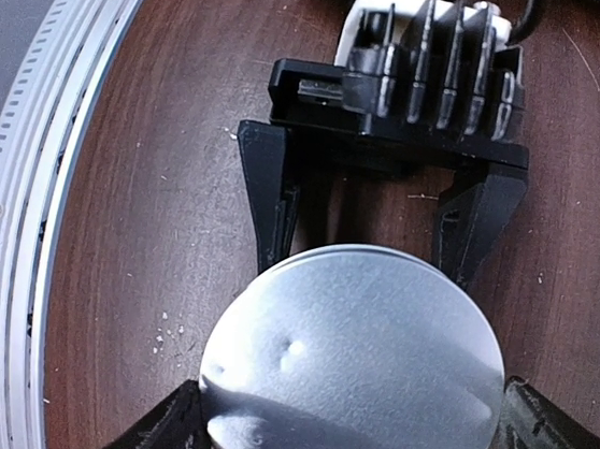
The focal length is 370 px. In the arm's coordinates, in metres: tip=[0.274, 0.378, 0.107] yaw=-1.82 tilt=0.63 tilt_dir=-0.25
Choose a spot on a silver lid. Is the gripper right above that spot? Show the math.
Silver lid: pixel (353, 359)
Spot straight below the gripper: (353, 404)
Error right in the image ≈ 0.000 m
Error up in the image ≈ 0.015 m
Image right, in the arm's axes = (cos(yaw), sin(yaw)) = (cos(-1.82), sin(-1.82)) = (-0.247, -0.969)
Image up, in the arm's axes = (-sin(yaw), cos(yaw)) = (0.969, -0.247)
Move = error right × image right + error up × image up = 0.000 × (-0.247, -0.969) + 0.015 × (0.969, -0.247) = (0.015, -0.004) m
Goal = tip + move = (0.274, 0.378) + (0.015, -0.004) = (0.289, 0.374) m
Distance to move = √(0.015² + (-0.004)²) = 0.016 m
Lined up (within 0.02 m)? 0.016 < 0.02, so yes
